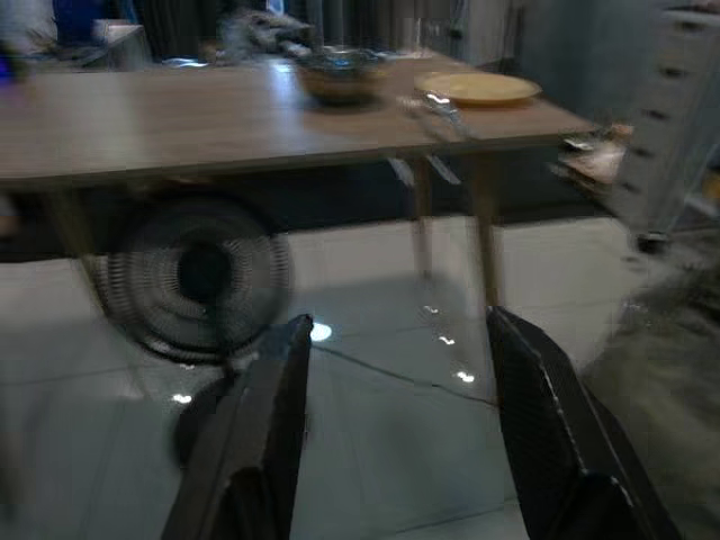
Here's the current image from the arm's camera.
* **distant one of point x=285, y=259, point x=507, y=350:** Point x=285, y=259
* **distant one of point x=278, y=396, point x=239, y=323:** Point x=239, y=323
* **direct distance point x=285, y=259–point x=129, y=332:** 29.5 cm
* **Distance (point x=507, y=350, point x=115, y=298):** 83.0 cm
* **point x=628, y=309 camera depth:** 83.3 cm
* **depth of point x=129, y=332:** 79.1 cm
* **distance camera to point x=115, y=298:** 78.6 cm
